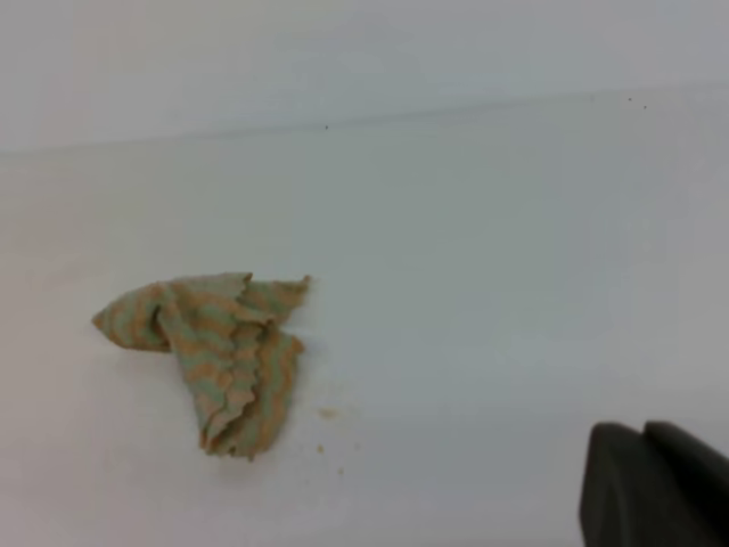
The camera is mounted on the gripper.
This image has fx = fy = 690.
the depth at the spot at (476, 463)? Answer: About 31.9 centimeters.
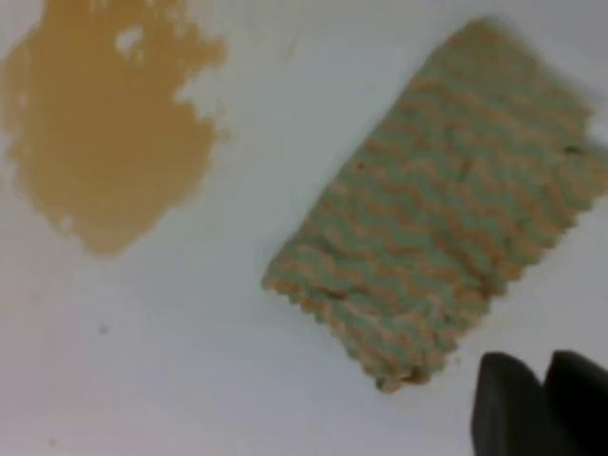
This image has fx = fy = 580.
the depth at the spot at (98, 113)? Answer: About 35.4 centimeters.
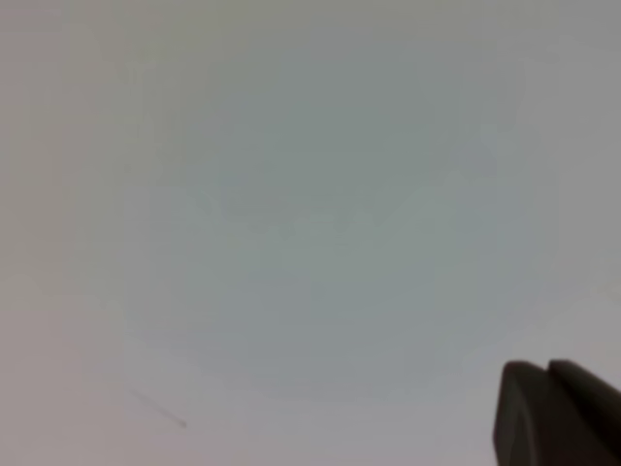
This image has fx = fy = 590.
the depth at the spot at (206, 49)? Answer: About 41.0 centimeters.
